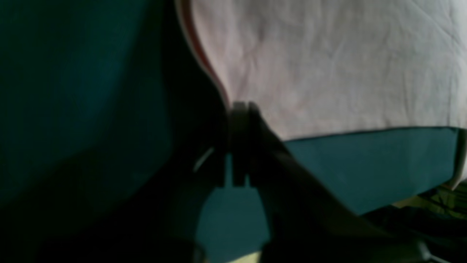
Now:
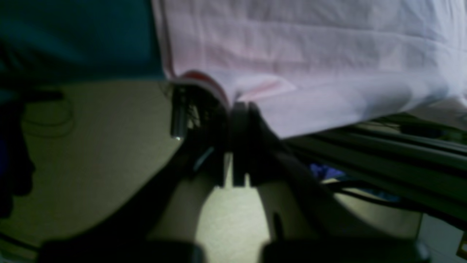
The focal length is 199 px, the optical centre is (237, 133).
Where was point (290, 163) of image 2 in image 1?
on the gripper
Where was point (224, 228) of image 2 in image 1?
out of view
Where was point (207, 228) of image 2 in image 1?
out of view
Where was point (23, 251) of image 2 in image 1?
out of view
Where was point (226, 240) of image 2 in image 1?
out of view
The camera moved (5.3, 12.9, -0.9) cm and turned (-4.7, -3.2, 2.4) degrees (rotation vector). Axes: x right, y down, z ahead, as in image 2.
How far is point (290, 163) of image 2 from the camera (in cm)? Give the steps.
Same point in image 1: it moves with the camera, so can't triangulate
Depth by eye ~ 7.0 cm
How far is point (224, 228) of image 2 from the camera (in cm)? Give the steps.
Same point in image 1: out of view, so can't triangulate
Depth by eye ~ 103.8 cm
